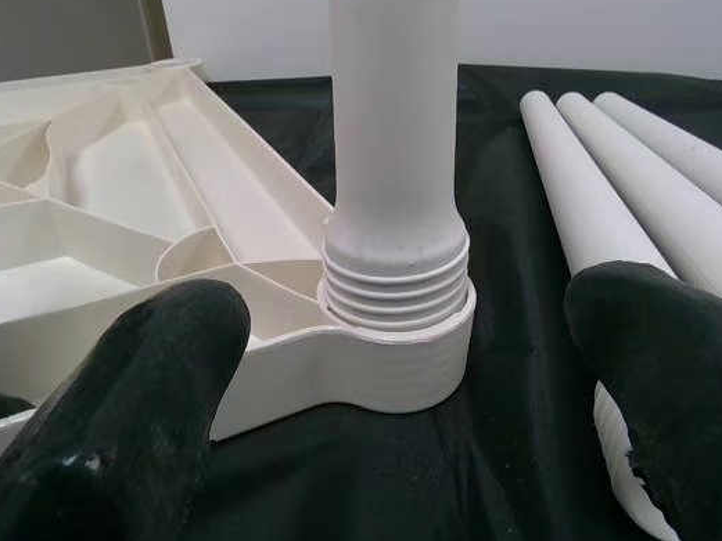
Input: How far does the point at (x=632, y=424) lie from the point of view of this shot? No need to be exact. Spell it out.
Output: Eighty-five millimetres
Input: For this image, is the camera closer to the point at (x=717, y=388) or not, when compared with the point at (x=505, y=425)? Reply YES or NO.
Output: YES
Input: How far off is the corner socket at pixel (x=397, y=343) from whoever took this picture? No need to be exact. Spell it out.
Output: One hundred seventy-one millimetres
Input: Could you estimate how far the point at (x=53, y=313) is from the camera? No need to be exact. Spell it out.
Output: One hundred sixty-three millimetres
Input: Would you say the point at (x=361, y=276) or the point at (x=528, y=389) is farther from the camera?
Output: The point at (x=528, y=389)
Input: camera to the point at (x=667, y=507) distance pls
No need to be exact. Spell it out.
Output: Seventy-seven millimetres
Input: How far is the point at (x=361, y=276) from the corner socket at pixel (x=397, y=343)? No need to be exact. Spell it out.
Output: Twenty-four millimetres
